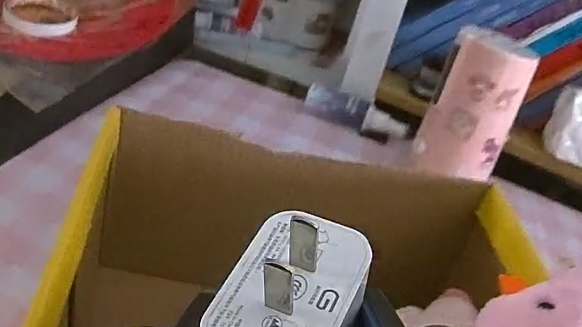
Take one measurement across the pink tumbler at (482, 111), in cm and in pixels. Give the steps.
True span ≈ 7.9 cm
Endpoints: (438, 92), (512, 124)
Span in the image = sqrt((512 - 438)^2 + (124 - 92)^2) = 81 px
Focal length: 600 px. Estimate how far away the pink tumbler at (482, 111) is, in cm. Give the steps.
Distance = focal length * true span / span in the image = 600 * 7.9 / 81 = 58.5 cm
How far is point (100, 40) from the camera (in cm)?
56.2
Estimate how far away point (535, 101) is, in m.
0.699
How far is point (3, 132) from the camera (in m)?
0.469
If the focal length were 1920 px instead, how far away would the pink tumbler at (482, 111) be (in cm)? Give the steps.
Distance = focal length * true span / span in the image = 1920 * 7.9 / 81 = 187.3 cm
